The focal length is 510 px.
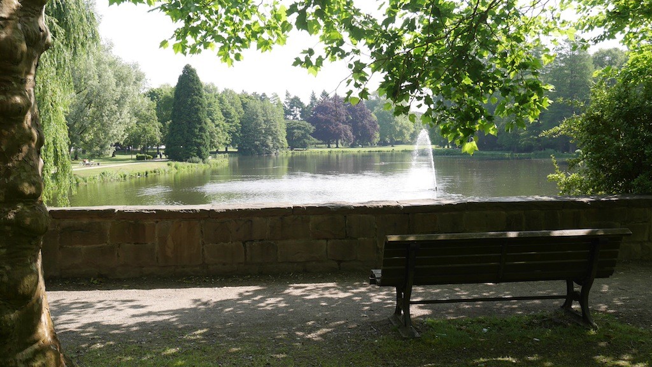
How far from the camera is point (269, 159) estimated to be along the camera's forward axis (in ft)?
220

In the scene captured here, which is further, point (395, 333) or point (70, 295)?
point (70, 295)

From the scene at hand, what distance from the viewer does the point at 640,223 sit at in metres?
5.97

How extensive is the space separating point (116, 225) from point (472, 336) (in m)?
3.75

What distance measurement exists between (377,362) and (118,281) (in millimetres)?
3388

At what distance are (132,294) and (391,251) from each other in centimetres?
278

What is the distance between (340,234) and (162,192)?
23.6 metres

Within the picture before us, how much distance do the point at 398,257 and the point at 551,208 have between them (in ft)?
10.2

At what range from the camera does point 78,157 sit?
145 feet

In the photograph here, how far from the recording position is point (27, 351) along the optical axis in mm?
2396

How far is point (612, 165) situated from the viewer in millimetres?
7332

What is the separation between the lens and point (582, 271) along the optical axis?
3654 millimetres

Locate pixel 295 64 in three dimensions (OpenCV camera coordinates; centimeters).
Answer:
(-34, -134, 580)

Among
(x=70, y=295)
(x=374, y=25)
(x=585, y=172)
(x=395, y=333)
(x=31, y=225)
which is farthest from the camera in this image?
(x=585, y=172)

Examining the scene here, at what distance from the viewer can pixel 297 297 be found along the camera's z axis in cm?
472

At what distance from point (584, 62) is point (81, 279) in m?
55.2

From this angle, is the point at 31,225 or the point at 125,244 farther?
the point at 125,244

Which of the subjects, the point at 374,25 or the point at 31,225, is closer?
the point at 31,225

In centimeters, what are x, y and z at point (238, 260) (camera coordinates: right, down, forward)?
(-94, 83, 550)

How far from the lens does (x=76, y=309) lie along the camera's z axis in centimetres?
437

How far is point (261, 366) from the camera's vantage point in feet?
9.95

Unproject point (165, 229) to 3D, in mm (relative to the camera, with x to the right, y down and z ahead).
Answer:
(-1680, 484, 5383)

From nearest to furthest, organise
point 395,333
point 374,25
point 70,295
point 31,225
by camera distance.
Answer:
point 31,225
point 395,333
point 70,295
point 374,25
